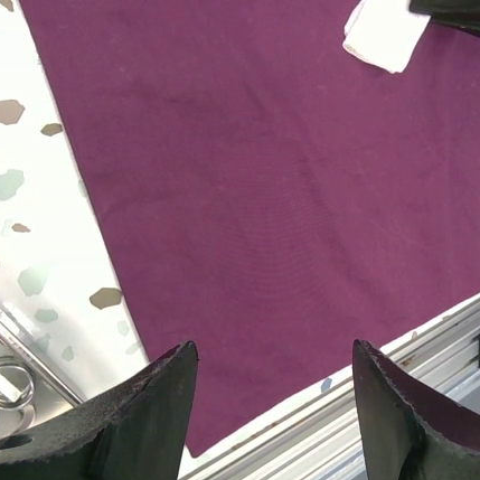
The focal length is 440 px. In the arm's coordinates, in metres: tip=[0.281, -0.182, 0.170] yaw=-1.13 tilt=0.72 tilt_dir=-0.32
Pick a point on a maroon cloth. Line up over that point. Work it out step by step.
Maroon cloth: at (298, 200)
Where the gripper would land: (154, 238)
Gap right in the image ≈ 0.107 m
Gap up in the image ≈ 0.015 m
Image right, in the arm's axes = (cos(yaw), sin(yaw)) = (cos(-1.13), sin(-1.13)) = (0.427, -0.904)
Image up, in the arm's axes = (-sin(yaw), cos(yaw)) = (0.904, 0.427)
Move = gap right × image right + gap up × image up = 0.107 × (0.427, -0.904) + 0.015 × (0.904, 0.427) = (0.059, -0.090) m
Target = tip + move = (0.281, -0.182) + (0.059, -0.090) = (0.340, -0.272) m
Distance to move = √(0.059² + (-0.090)²) = 0.108 m
Lined up before the move (within 0.02 m)? 0.108 ≥ 0.02, so no
